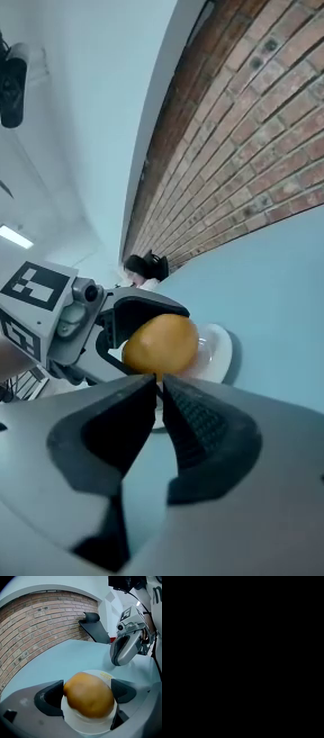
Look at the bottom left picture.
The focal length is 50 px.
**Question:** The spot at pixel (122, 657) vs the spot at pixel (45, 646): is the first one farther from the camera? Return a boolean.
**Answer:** false

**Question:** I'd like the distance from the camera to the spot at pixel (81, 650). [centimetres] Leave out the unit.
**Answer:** 29.5

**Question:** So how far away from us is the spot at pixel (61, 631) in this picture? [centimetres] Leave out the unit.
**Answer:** 53.4

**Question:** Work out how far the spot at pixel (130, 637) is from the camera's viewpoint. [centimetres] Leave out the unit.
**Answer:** 7.7

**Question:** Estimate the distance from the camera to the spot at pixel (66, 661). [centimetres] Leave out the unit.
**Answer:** 23.9

